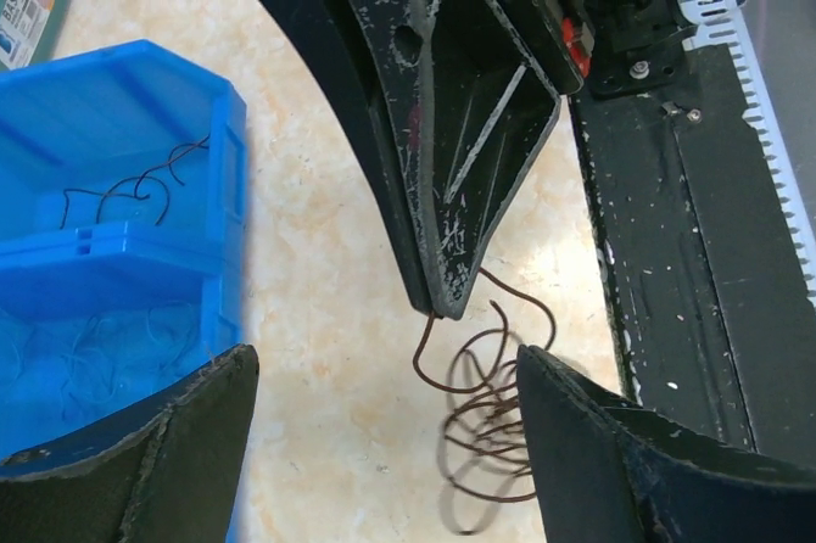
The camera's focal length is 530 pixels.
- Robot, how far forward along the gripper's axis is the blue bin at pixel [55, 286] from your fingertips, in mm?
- roughly 162 millimeters
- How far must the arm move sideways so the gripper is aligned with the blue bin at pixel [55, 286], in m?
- left 0.236 meters
